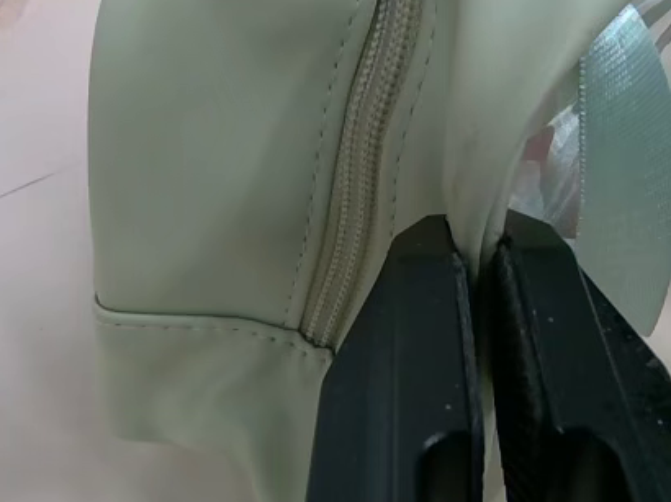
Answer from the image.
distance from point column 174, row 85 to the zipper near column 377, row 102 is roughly 3.6 cm
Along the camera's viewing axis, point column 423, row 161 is 10.4 cm out.
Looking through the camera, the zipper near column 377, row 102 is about 10.5 cm away.
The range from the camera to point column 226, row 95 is 11.3 cm.
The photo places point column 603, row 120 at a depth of 10.5 cm.
